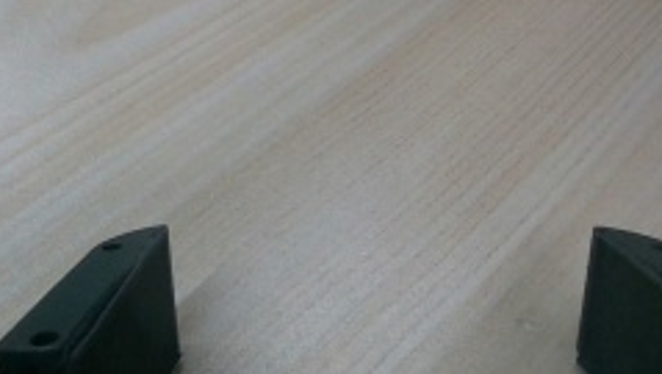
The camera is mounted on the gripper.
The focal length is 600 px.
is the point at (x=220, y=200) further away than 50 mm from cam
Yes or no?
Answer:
Yes.
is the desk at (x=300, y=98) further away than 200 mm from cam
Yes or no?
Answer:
No.
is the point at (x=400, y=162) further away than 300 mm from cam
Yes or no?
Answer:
No.
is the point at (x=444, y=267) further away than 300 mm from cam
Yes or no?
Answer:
No.
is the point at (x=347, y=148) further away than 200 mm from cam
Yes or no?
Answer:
No.
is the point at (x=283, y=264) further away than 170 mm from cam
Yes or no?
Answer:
No.
